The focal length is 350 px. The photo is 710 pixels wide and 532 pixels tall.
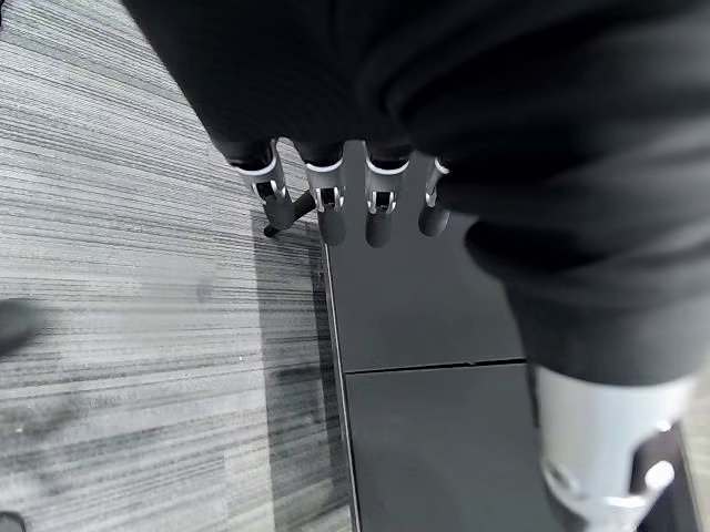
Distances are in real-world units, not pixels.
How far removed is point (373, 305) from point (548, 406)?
0.41 metres

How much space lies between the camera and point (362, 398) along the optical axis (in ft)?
1.61

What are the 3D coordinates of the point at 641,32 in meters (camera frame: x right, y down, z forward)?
(0.034, -0.031, 0.041)

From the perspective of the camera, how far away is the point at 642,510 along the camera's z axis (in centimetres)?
7.8

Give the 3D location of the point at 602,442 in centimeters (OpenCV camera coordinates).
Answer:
(4.9, 3.1, 6.9)

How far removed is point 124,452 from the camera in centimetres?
50.3

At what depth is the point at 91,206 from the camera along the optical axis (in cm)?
53.3

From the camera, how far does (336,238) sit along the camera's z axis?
0.561ft

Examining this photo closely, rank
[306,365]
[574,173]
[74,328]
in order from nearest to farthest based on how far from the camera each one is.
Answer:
1. [574,173]
2. [74,328]
3. [306,365]

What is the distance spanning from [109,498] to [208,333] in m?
0.26

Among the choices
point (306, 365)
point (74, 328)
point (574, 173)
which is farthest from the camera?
point (306, 365)

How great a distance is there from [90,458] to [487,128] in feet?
2.06

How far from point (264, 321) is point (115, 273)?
26.1 cm

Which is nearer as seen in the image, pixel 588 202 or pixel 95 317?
pixel 588 202

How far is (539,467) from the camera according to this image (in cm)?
32.6

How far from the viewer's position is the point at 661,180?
4.8 cm

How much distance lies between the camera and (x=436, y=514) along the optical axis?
1.311ft

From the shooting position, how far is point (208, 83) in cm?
6.8

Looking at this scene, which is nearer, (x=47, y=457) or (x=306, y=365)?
(x=47, y=457)

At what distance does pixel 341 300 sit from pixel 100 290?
361 millimetres

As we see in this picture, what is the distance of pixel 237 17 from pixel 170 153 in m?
0.70

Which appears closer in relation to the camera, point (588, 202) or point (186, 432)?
point (588, 202)

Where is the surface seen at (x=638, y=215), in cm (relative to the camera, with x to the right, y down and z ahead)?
(4.2, -1.1, 5.2)
